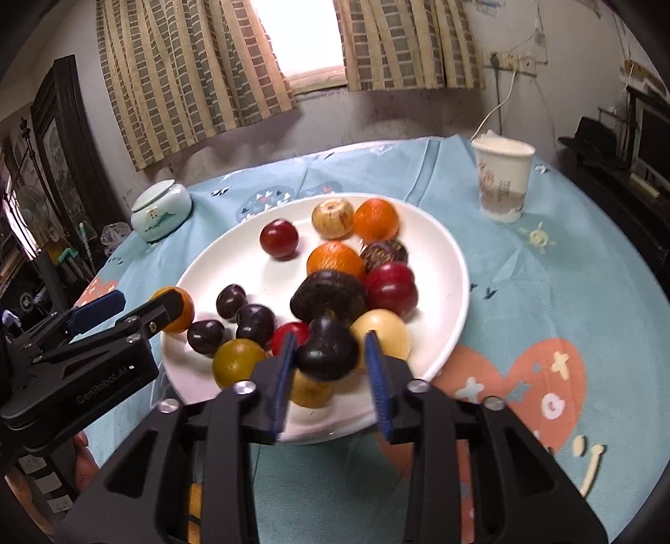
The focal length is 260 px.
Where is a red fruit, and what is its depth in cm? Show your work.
Pixel: (277, 239)
Opposite edges: (266, 225), (293, 252)
Apparent size = √((293 − 266)² + (252 − 225)²) = 38 px
Real size ≈ 3.8 cm
Depth = focal length × real size ÷ apparent size = 260 × 3.8 ÷ 38 = 26.0 cm
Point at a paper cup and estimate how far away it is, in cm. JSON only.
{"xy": [503, 161], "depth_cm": 19.0}
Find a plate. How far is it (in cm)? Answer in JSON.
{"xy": [235, 257], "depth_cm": 27.1}
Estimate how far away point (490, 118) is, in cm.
70.2
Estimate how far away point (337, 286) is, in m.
0.150
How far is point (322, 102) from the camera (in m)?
0.809
